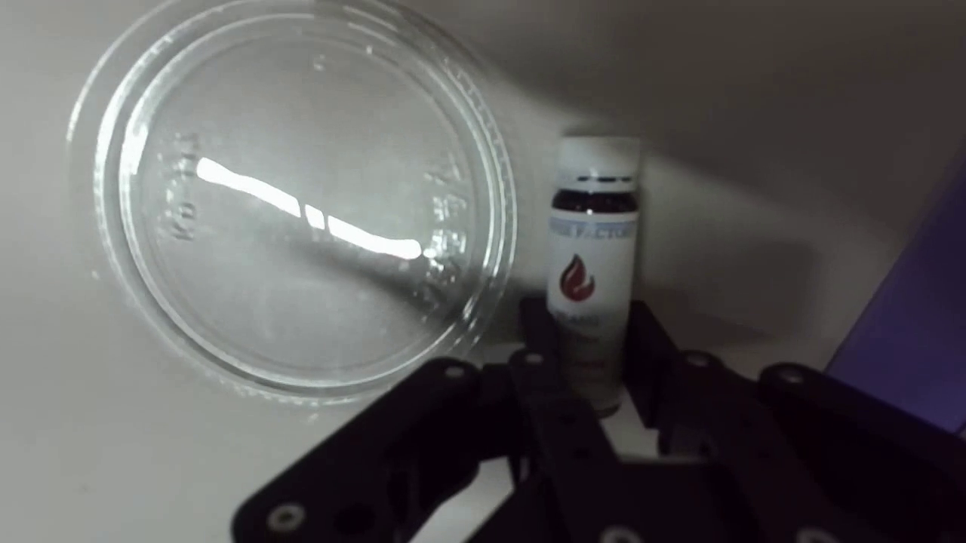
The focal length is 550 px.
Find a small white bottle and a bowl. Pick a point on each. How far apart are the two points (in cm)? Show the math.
Small white bottle: at (592, 265), depth ~ 14.9 cm
Bowl: at (302, 317), depth ~ 17.2 cm
Gap across the image ~ 8.7 cm
Depth gap = 17.2 - 14.9 = 2.3 cm
Distance = sqrt(gap across the image**2 + depth gap**2) = sqrt(8.7**2 + 2.3**2) = 9.0 cm
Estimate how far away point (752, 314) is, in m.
0.178
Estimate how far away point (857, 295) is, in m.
0.178
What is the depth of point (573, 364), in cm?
15.6
